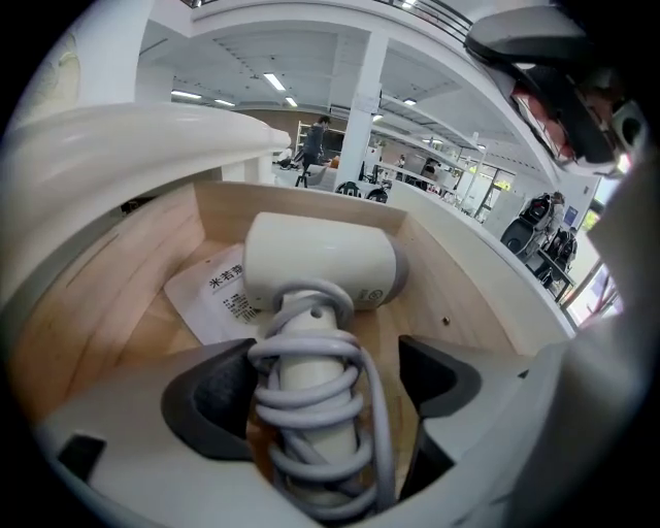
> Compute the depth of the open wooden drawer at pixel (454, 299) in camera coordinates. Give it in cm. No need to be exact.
10 cm
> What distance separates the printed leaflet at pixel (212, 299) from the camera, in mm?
109 mm
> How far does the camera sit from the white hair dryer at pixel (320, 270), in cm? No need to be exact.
10 cm
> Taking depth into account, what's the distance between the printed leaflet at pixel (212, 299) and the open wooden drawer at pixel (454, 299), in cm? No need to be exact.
19 cm
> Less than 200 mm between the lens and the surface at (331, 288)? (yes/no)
yes
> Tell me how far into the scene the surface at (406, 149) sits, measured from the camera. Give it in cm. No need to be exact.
189 cm
